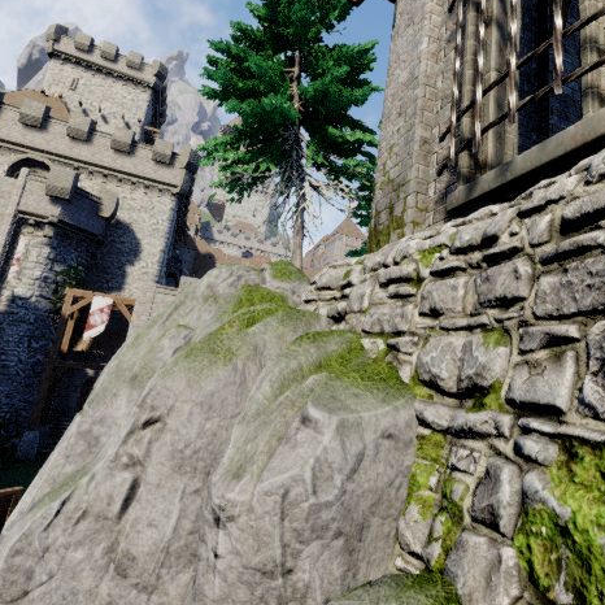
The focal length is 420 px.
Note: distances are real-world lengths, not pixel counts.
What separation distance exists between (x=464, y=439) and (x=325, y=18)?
12975 mm

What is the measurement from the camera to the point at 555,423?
6.55 ft

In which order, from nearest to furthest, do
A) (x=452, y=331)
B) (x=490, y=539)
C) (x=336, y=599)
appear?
1. (x=490, y=539)
2. (x=336, y=599)
3. (x=452, y=331)

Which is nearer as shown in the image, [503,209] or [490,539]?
[490,539]

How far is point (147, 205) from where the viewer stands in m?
34.4

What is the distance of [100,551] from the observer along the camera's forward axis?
337cm

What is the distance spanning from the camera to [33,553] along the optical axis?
3239mm

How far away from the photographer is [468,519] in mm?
2355

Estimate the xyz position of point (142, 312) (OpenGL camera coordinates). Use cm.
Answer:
(-981, -47, -2720)

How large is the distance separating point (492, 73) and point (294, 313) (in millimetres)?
3387

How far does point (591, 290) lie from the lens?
77.2 inches

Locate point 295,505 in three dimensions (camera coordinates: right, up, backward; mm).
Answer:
(-23, -1177, -2539)

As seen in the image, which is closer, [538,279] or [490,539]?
[490,539]

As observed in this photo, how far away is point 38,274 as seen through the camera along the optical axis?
1109 inches

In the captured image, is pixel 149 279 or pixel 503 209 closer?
pixel 503 209

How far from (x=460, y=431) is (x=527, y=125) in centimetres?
669

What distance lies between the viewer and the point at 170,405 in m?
3.77

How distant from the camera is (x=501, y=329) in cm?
257

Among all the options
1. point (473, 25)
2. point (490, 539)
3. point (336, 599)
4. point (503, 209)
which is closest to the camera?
point (490, 539)

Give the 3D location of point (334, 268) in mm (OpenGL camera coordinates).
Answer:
(463, 488, -5630)

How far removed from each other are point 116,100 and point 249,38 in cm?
4157

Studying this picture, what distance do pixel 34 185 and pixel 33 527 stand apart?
99.9 ft

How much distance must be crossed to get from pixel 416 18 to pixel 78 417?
25.5 ft
